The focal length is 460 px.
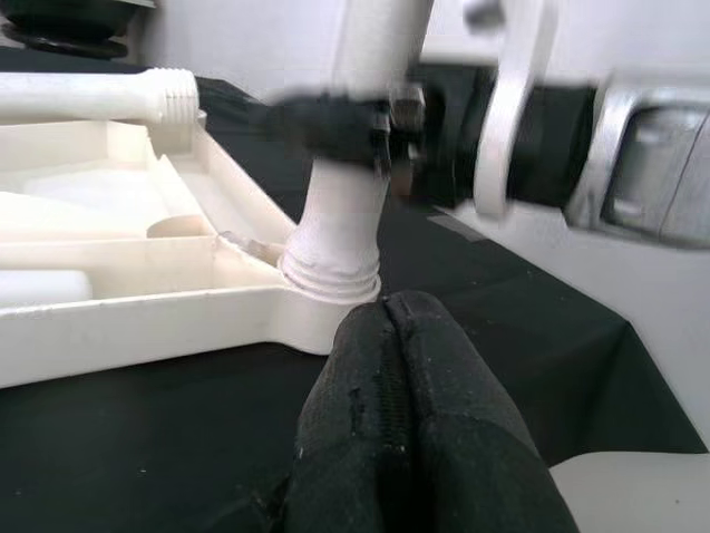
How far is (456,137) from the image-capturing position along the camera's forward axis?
0.158 meters

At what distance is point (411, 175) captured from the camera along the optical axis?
17.3 centimetres

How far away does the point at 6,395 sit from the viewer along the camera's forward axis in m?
0.174

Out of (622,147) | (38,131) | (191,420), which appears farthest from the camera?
(38,131)

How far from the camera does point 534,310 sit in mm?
360

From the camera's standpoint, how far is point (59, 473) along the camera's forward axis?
161mm

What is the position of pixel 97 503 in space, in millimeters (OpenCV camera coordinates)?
(-88, 81, 154)

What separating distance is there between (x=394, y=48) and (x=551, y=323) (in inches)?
10.15

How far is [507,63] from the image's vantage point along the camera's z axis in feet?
0.481

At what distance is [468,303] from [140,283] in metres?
0.229

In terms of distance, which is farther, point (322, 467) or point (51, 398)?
point (51, 398)

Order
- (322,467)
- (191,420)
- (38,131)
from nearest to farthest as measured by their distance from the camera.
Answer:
(322,467) < (191,420) < (38,131)

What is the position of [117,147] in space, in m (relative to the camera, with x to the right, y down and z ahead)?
(-0.197, -0.099, 0.376)

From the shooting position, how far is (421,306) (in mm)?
86

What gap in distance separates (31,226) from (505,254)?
37.8 centimetres

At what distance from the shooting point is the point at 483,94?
15.4 cm

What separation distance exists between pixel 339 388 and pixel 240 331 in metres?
0.163

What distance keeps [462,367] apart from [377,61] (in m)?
0.137

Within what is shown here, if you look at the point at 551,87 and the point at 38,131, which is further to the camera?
the point at 38,131

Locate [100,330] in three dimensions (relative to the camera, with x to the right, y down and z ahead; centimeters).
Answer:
(-10.3, 2.6, 18.4)

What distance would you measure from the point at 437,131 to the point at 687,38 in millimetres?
275

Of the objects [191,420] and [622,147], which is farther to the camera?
[191,420]

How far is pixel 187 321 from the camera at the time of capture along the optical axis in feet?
0.662
